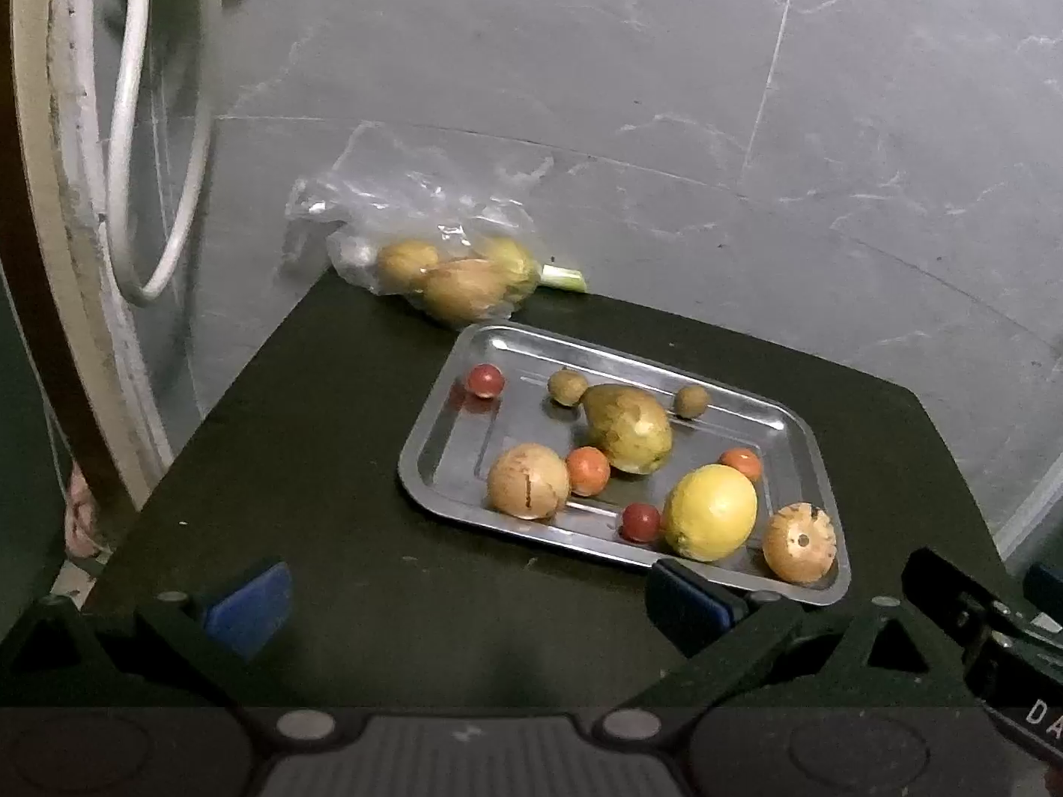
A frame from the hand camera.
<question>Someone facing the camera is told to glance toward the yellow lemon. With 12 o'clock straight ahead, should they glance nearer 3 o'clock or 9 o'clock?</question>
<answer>9 o'clock</answer>
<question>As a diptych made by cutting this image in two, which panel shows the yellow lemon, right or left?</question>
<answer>right</answer>
